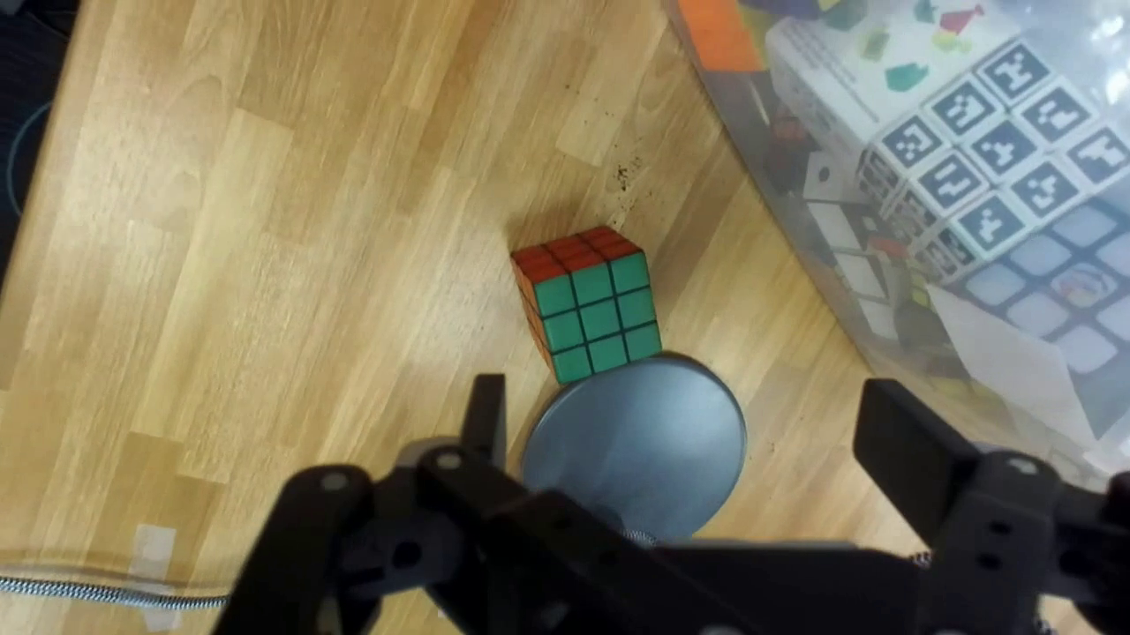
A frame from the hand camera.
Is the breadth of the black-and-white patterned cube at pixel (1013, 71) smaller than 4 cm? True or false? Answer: true
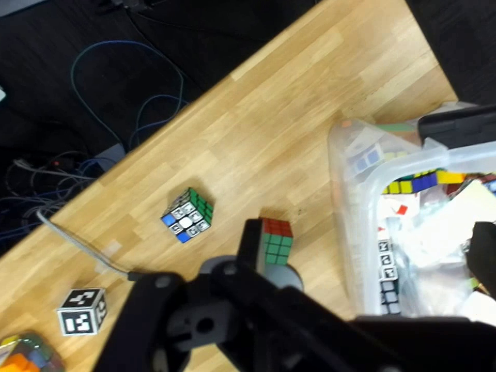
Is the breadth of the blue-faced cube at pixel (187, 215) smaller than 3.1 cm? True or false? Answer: false
